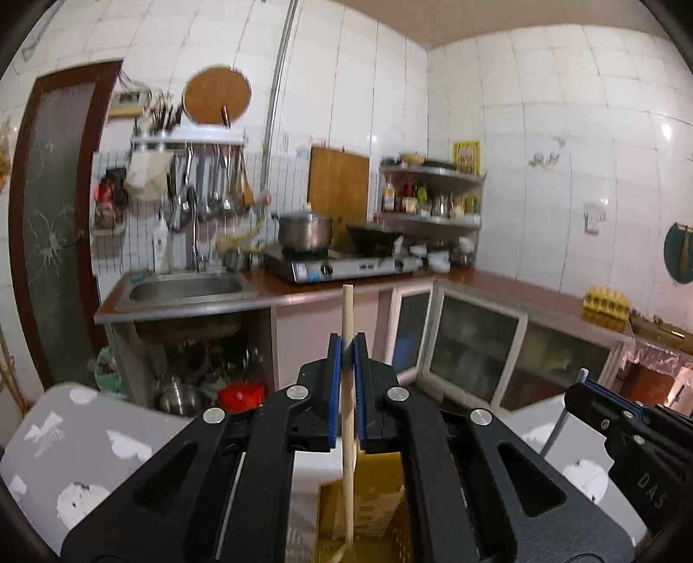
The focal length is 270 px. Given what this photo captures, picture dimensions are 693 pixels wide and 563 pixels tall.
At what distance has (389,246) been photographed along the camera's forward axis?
1398 mm

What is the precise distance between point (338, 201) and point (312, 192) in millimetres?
190

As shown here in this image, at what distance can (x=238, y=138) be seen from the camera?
1124 millimetres

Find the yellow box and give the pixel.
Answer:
(377, 507)

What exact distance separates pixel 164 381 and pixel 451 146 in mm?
2466

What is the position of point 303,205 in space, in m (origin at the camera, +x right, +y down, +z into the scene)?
(-0.248, -0.401, 1.486)

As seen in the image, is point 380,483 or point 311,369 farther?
point 380,483

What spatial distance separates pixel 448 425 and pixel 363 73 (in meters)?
2.057

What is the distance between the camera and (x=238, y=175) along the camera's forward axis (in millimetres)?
1198

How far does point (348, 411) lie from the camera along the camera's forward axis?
111 mm

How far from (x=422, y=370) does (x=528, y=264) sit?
0.971m

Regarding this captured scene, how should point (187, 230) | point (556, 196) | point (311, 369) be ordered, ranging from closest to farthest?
point (311, 369) → point (187, 230) → point (556, 196)

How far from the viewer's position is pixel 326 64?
133.2 centimetres

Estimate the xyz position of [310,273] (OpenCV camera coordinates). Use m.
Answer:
(-0.137, -0.008, 1.020)

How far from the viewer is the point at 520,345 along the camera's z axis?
101.9 centimetres

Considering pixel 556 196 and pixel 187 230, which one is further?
pixel 556 196

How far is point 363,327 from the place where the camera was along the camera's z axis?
125.5 centimetres

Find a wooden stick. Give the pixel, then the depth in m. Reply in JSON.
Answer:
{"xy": [348, 312], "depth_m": 0.138}

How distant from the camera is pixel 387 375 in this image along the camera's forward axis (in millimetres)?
90
